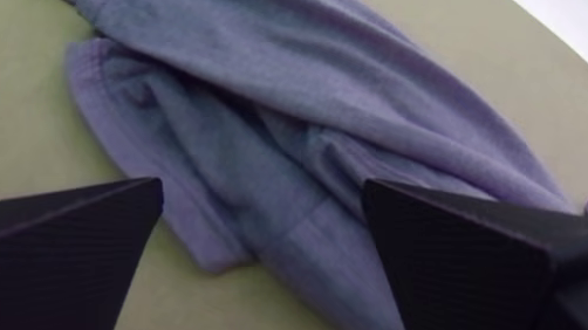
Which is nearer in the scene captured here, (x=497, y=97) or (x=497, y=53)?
(x=497, y=97)

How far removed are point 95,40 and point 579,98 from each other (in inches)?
14.99

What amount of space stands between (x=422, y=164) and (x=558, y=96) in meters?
0.204

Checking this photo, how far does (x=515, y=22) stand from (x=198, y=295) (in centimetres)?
35.6

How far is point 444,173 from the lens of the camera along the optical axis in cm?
17.2

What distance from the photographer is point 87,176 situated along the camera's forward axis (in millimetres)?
186

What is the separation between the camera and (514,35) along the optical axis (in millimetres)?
316

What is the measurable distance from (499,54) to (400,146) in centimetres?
19.4

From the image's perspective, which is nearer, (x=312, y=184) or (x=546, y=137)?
(x=312, y=184)

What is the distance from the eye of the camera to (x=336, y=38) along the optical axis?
0.196 m

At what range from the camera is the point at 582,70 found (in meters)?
0.310

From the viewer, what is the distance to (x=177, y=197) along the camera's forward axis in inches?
7.02

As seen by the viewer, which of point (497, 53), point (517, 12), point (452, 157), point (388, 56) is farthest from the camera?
point (517, 12)

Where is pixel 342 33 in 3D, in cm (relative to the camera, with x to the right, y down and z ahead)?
(2.5, -6.6, 19.6)

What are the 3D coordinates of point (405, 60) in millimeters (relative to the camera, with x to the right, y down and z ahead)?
(58, -52, 195)

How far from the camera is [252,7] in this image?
207 millimetres

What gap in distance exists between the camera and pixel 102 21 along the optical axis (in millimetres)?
217

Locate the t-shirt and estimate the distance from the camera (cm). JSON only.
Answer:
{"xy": [286, 64], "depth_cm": 18.9}
